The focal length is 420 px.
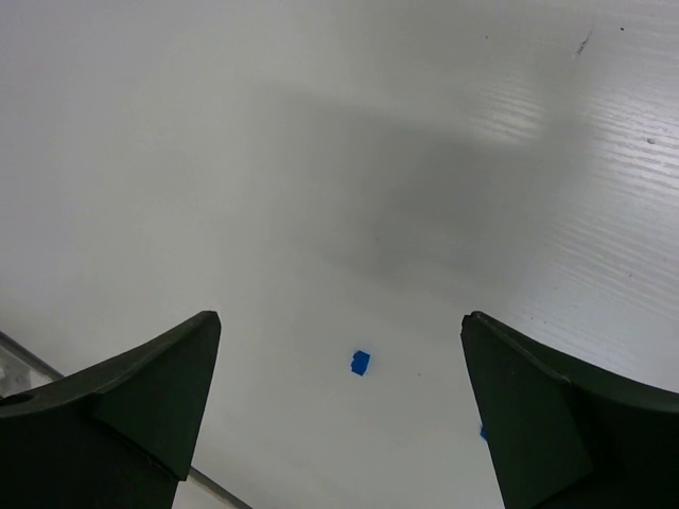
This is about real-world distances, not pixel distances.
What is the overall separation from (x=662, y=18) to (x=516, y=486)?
0.686 ft

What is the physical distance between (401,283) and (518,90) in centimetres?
13.4

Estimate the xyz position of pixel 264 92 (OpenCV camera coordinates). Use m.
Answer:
(-0.055, -0.112, 0.279)

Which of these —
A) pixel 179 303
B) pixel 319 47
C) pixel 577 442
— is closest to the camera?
pixel 577 442

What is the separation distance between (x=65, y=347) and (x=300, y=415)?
12.92 inches

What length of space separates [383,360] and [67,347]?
1.336 feet

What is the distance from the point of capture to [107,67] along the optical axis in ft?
1.081

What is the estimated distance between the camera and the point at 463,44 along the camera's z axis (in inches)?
8.72

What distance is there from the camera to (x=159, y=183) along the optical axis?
0.346 m

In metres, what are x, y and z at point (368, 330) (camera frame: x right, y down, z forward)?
(0.016, 0.051, 0.305)

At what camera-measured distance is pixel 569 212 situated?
0.226 metres

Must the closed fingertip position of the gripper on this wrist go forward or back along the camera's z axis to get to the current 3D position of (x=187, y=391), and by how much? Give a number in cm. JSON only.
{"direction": "back", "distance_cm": 3.1}

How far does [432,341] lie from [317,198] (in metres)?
0.126

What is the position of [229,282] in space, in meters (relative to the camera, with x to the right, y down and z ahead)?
(-0.098, 0.019, 0.347)

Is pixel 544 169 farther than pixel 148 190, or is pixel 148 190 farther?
pixel 148 190

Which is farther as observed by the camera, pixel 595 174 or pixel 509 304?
pixel 509 304

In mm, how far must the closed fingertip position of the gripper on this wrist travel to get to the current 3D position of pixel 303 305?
177

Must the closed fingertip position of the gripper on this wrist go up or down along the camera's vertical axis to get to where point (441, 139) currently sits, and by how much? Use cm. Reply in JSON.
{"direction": "up", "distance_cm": 9.1}

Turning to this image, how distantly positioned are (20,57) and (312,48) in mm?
296

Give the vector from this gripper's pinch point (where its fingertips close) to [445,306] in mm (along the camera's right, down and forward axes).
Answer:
(67, 9, 125)

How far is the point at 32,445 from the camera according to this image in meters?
0.060

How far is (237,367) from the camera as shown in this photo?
37.8cm

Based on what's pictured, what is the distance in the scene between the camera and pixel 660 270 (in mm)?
216

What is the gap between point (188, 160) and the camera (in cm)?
32.5

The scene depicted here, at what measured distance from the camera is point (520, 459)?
0.102 metres

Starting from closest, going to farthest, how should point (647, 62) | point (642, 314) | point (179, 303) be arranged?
point (647, 62) → point (642, 314) → point (179, 303)

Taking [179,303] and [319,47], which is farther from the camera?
[179,303]
